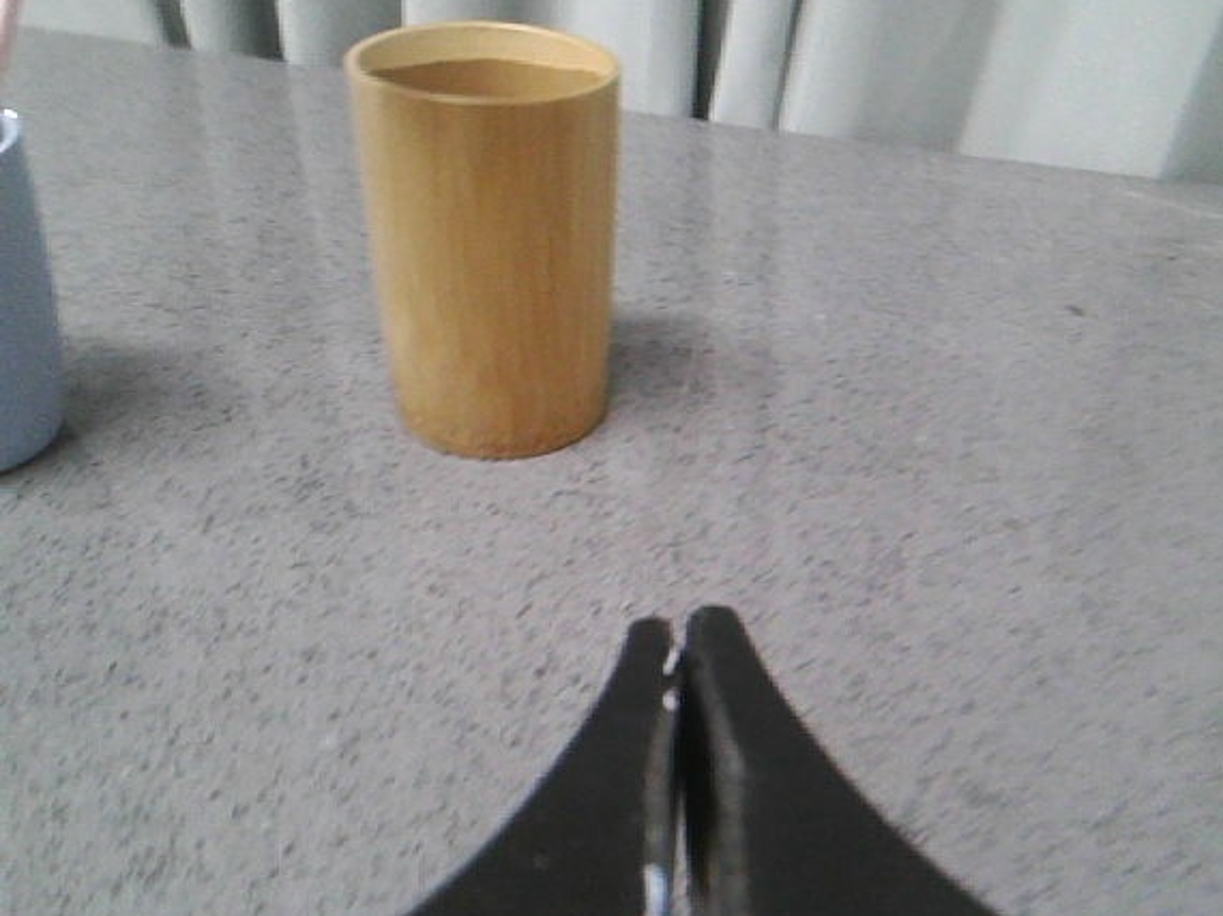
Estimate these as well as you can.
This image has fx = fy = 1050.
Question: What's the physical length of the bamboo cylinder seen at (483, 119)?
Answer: 5.6 inches

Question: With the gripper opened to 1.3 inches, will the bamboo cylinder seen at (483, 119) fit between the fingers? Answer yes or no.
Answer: no

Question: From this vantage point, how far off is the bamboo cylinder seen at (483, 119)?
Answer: 11.7 inches

